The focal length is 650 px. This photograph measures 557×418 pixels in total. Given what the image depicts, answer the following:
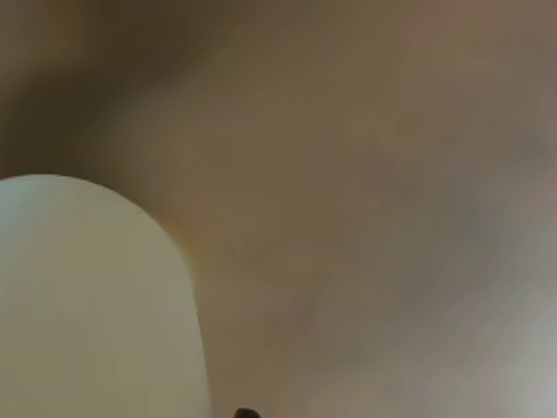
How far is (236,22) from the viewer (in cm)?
25.4

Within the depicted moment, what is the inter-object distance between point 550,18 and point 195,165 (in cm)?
13.8

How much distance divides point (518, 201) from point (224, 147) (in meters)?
0.110

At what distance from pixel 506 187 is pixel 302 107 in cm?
7.9

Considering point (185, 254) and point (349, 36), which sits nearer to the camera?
point (349, 36)

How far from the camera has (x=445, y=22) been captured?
0.781 ft

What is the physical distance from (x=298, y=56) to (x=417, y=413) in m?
0.144

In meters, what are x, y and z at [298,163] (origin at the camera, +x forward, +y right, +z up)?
(0.254, 0.007, 0.018)

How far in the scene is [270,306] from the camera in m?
0.261

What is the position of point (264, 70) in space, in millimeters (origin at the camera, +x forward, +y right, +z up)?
(253, -6, 54)

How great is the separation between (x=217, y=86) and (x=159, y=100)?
0.083 feet

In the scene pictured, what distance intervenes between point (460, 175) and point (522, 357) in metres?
0.070

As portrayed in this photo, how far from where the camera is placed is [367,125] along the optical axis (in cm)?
24.7

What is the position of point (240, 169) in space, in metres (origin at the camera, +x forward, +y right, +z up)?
(0.259, -0.016, 0.016)

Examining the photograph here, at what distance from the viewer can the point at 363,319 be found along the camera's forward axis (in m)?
0.253

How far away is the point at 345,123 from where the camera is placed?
0.249m

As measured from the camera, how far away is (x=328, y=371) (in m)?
0.258

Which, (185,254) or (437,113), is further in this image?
(185,254)

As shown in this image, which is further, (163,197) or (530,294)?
(163,197)

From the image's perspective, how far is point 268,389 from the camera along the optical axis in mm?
264

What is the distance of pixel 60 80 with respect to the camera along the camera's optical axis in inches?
10.75
